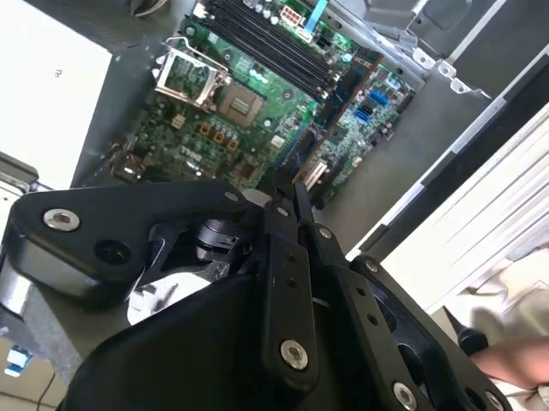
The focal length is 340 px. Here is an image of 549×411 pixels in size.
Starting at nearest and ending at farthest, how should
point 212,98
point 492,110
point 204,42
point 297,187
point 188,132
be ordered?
point 297,187 → point 492,110 → point 204,42 → point 212,98 → point 188,132

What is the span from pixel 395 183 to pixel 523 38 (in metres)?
0.14

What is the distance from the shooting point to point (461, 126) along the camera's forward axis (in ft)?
0.82

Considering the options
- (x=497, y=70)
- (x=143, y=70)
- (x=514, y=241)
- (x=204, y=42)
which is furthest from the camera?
(x=514, y=241)

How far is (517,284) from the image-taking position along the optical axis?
725mm

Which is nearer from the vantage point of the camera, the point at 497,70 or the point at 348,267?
the point at 348,267

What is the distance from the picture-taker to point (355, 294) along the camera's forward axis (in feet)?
0.28

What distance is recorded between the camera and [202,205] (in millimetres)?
101

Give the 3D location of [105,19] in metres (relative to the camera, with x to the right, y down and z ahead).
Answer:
(-0.135, -0.149, 0.270)

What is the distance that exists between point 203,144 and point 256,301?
0.35 metres

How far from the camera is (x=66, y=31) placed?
0.714 ft

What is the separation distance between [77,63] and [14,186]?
0.12 metres

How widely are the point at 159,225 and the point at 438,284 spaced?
22.00 inches

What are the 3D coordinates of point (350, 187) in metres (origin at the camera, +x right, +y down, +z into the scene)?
(0.092, -0.020, 0.406)

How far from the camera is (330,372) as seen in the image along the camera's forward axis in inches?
2.81

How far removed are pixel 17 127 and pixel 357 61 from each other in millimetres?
249

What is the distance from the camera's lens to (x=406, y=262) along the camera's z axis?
51.7 centimetres

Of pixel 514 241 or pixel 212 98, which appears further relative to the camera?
pixel 514 241

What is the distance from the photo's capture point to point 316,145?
0.521ft

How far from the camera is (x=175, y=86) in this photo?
0.37 meters

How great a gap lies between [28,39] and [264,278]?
246 mm

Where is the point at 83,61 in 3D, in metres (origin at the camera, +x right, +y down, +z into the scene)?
(-0.128, -0.097, 0.227)

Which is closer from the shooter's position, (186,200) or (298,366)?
(298,366)
